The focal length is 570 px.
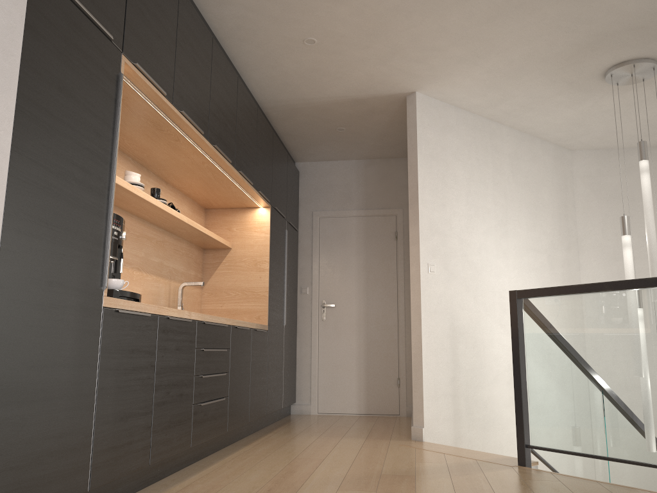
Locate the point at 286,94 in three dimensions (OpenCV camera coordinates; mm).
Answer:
(-344, -1242, 4657)

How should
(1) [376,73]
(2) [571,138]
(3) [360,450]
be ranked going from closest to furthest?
(3) [360,450] < (1) [376,73] < (2) [571,138]

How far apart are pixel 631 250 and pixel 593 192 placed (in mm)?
2004

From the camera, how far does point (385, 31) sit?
373 cm

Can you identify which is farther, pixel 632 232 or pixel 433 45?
pixel 632 232

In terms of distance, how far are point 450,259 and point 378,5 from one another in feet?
6.64

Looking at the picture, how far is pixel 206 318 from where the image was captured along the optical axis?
3.39 meters

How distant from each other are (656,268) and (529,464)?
5.29 feet

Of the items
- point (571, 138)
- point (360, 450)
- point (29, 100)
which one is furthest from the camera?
point (571, 138)

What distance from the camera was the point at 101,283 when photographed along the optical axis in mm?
2249

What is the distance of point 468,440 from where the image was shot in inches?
172

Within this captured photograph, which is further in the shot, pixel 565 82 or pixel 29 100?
pixel 565 82

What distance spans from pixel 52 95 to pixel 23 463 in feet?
3.99

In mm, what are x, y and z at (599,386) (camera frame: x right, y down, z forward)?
(1406, 724, 2951)

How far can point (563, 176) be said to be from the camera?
5.74 meters

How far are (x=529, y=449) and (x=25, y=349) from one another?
2686 millimetres

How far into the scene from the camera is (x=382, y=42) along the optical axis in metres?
3.86

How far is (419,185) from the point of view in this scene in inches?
175

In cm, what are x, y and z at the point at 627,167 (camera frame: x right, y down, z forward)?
(305, -81, 579)

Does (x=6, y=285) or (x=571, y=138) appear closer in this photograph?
(x=6, y=285)

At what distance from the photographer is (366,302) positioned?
19.5ft

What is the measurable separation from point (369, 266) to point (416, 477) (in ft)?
10.6

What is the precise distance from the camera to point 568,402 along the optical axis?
3.08 meters
